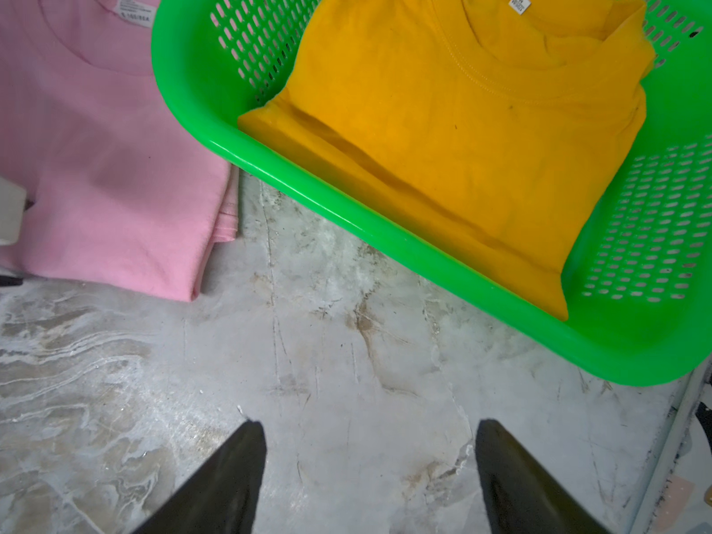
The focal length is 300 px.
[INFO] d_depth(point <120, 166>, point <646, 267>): 6 cm.
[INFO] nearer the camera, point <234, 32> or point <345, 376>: Point <234, 32>.
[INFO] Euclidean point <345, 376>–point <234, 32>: 24 cm.
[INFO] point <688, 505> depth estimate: 27 cm.
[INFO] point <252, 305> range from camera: 26 cm.
